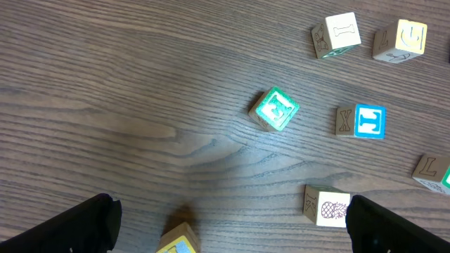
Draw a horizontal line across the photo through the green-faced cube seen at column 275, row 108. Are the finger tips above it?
no
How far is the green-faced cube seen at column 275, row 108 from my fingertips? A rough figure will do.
125 mm
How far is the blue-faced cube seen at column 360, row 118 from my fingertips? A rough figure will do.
175 mm
